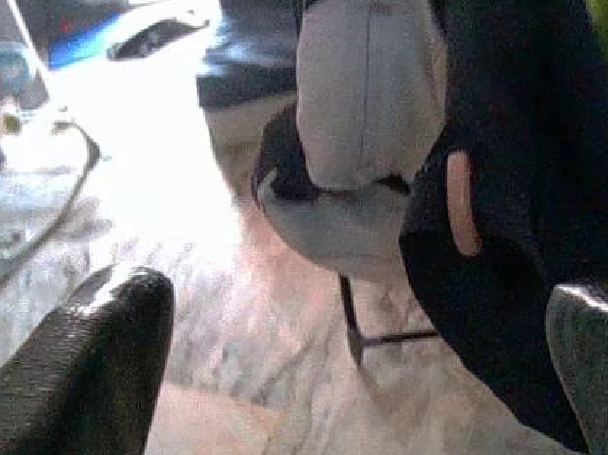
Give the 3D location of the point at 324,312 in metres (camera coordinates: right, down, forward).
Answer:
(0.037, 0.154, 1.055)

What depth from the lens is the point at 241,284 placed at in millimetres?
1150

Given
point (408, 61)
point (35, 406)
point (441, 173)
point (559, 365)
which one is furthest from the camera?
point (408, 61)

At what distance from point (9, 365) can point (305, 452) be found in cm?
84.6

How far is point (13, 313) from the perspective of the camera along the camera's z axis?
1.217 metres

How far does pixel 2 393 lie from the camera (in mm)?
62

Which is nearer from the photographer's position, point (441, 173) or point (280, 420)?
point (441, 173)

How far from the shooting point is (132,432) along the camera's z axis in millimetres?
80

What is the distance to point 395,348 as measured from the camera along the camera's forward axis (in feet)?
3.157

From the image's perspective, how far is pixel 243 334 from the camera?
1051 millimetres

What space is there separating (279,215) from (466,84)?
7.31 inches

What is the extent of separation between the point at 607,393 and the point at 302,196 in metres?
0.306

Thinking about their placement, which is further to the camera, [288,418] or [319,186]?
[288,418]

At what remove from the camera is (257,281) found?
3.767 feet

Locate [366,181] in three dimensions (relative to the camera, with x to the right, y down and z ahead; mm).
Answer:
(36, -26, 340)

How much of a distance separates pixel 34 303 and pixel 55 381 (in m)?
1.291

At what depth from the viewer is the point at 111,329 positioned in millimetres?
75

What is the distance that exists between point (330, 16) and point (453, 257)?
14.8 cm

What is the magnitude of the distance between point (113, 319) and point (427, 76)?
0.248 metres

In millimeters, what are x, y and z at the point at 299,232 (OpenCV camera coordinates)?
(-3, 4, 392)

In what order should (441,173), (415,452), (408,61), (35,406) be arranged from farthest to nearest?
(415,452) → (408,61) → (441,173) → (35,406)

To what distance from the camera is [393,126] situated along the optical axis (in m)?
0.311

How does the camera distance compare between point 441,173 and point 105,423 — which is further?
point 441,173
